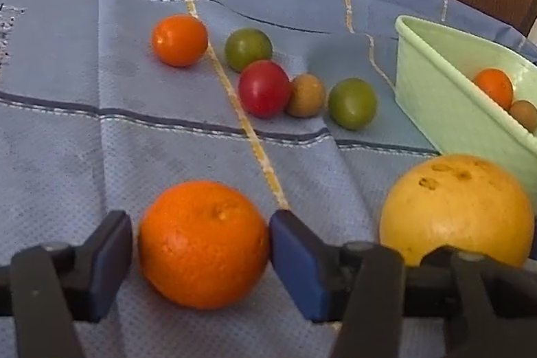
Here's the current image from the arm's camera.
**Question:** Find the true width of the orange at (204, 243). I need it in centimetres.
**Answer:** 3.7 cm

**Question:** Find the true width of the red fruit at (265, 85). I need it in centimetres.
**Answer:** 2.7 cm

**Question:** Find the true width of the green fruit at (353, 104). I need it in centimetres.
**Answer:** 2.8 cm

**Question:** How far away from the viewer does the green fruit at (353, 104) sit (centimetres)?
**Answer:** 27.4 cm

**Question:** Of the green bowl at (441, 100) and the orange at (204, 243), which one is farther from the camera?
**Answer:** the green bowl

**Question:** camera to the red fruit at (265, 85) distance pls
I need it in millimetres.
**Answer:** 254 mm

